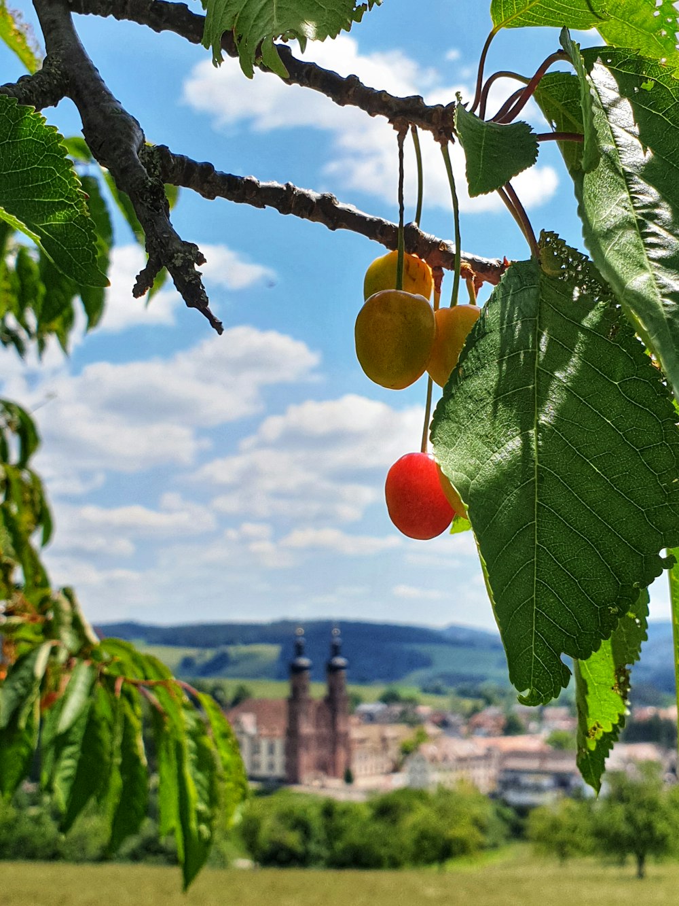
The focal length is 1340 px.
> I need the width of the thick tree branch at pixel (314, 210).
Just about 6 millimeters.
> will need to grip the red cherry at pixel (417, 497), how wide is it
13 millimeters
> Give me the direct distance from the green leaf at pixel (607, 692) to the ripening cherry at pixel (395, 337).
approx 85 millimeters
> Can you tell how far the green leaf at pixel (607, 692) is from the camera?
Looks like 261 millimeters.
> How wide must the gripper open to fit around the ripening cherry at pixel (395, 337)?
The ripening cherry at pixel (395, 337): about 17 millimeters.
> how big is the red cherry at pixel (417, 497) lengthwise
close to 19 millimeters
> What's the 3D distance the red cherry at pixel (417, 497) to the thick tree branch at pixel (314, 210)?
Approximately 72 millimeters.
